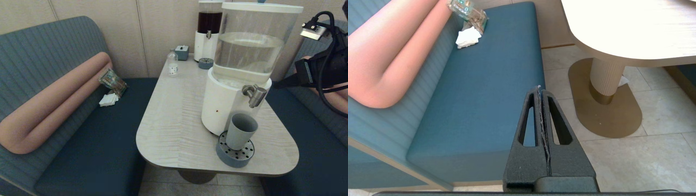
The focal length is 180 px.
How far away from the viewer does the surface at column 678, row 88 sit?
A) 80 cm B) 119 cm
B)
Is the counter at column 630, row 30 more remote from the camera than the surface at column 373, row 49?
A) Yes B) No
B)
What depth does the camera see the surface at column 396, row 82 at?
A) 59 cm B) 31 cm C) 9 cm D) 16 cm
A)
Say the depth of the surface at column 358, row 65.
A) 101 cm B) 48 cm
B)
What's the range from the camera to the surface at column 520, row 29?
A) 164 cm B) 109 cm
B)
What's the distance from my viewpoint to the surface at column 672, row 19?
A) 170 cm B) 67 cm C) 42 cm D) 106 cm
C)
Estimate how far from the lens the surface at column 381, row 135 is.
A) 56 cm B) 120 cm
A)
